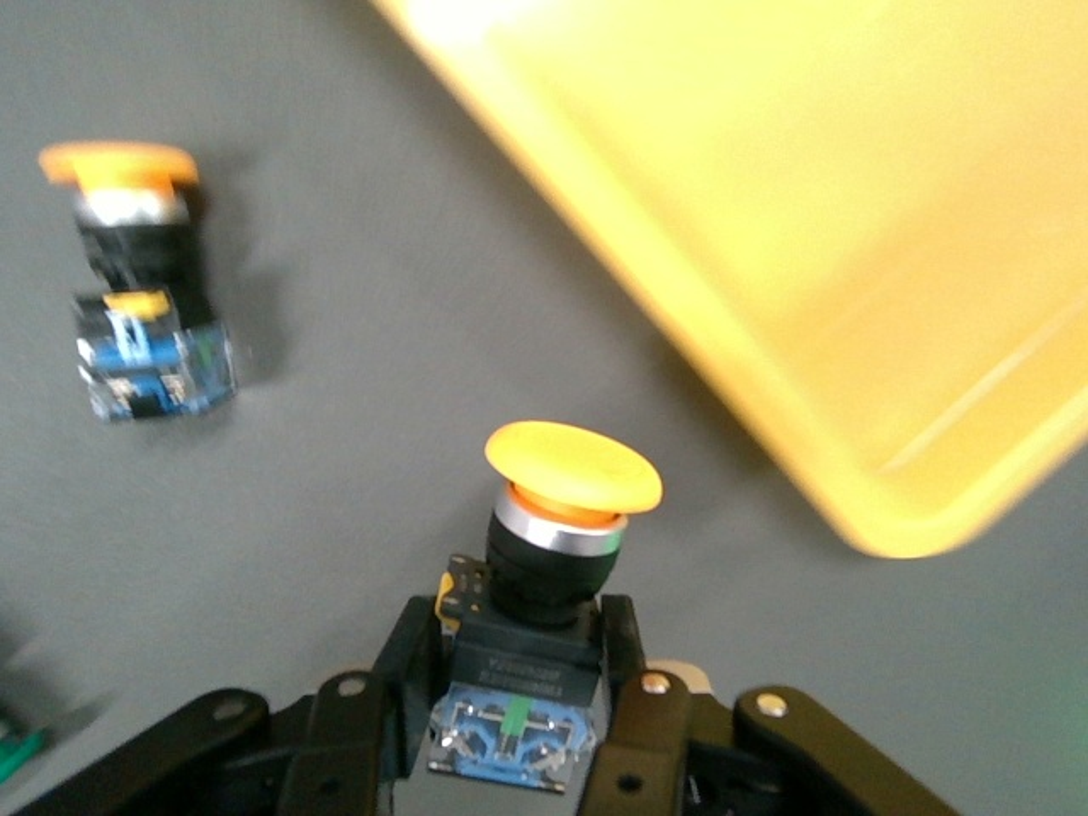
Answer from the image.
Would pushing the yellow button at (568, 471) away from the yellow-capped button at (96, 165) send it rightward in this image?
a) no
b) yes
Answer: b)
Would the yellow-capped button at (96, 165) sit on the right once the photo is rotated through 180 degrees?
a) no
b) yes
Answer: b)
